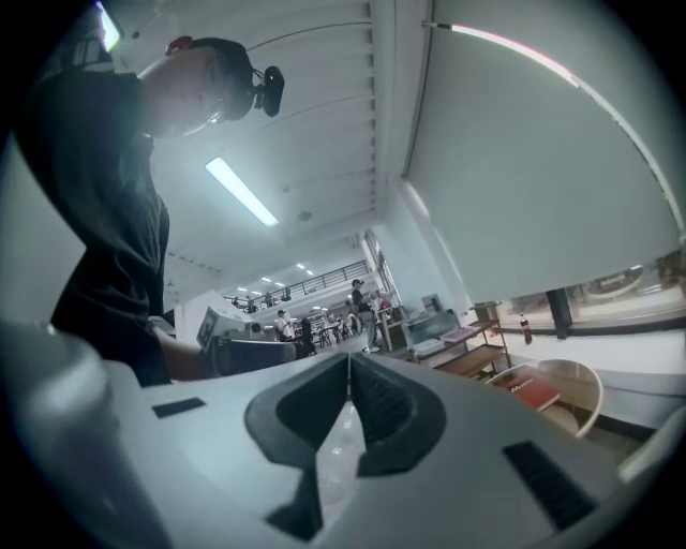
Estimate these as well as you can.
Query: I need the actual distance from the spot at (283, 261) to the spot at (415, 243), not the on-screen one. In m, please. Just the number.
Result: 2.354
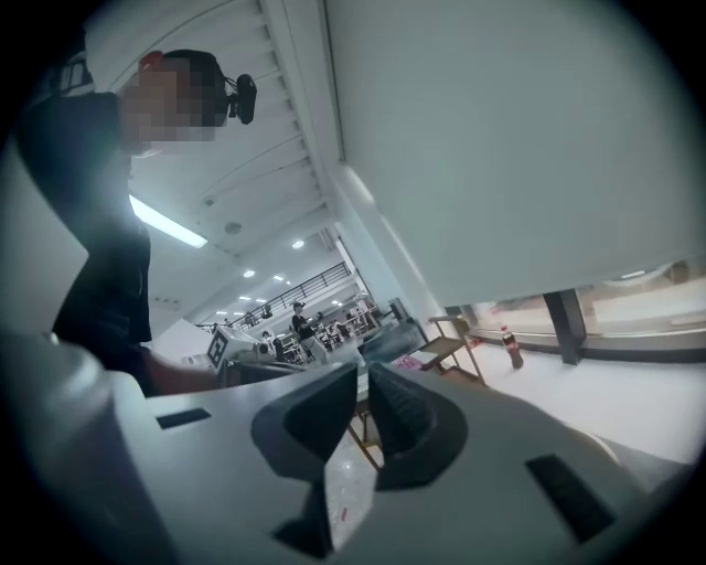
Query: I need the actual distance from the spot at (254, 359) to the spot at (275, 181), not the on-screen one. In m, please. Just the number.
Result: 2.213
